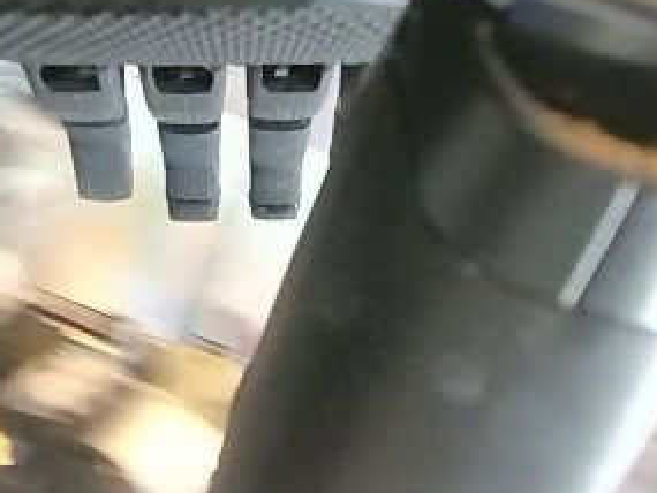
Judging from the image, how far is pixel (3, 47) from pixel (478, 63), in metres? 0.053 m
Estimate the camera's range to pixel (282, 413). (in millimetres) 66 mm
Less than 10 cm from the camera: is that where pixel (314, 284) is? Yes
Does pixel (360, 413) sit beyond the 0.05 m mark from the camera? Yes
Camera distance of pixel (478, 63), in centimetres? 4.7 cm
